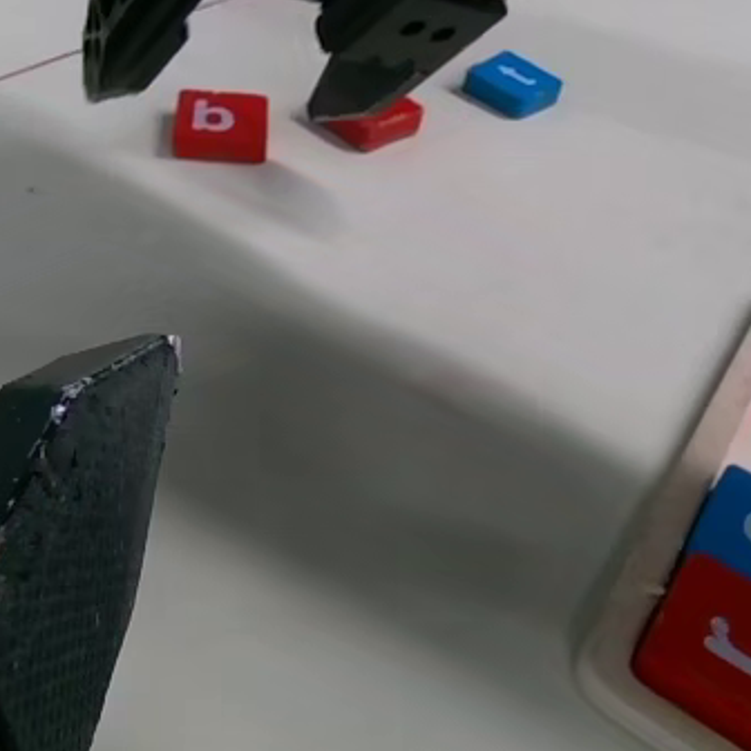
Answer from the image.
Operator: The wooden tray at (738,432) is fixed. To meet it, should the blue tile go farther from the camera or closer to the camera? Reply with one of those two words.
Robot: Closer
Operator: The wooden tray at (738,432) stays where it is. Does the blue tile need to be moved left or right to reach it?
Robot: Right
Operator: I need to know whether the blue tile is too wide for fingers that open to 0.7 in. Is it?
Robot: Yes
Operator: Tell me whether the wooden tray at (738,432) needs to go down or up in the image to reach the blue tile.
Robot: Up
